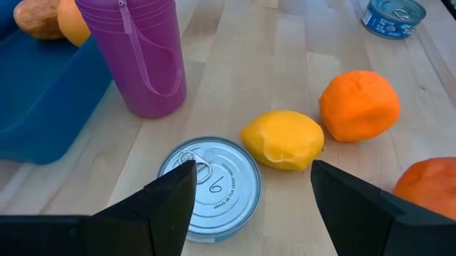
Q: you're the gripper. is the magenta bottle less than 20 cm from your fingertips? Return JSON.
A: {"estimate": true}
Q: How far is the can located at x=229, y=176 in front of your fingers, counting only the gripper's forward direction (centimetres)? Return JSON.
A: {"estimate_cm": 7.0}
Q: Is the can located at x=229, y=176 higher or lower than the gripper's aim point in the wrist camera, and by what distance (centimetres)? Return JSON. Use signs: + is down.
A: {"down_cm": 4.6}
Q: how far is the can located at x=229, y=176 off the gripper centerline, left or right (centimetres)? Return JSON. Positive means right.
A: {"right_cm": -1.1}
